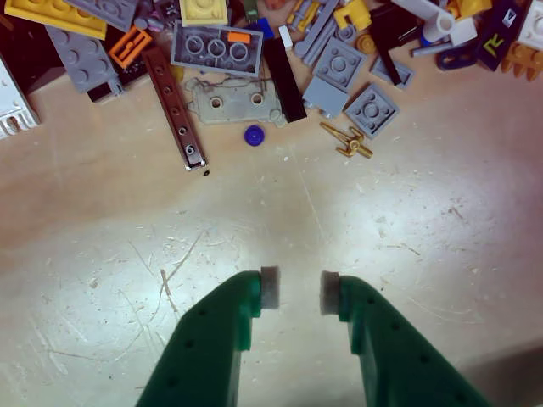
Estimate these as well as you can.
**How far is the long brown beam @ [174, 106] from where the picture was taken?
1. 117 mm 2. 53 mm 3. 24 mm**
1

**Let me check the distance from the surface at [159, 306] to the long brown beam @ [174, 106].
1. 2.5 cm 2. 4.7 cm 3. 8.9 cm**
3

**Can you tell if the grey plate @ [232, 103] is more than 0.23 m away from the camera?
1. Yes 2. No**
2

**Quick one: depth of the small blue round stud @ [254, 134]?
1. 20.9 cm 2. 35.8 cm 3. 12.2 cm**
3

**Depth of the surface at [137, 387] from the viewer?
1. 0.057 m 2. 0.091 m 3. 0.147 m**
3

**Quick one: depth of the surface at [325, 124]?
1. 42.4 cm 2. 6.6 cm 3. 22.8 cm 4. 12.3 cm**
4

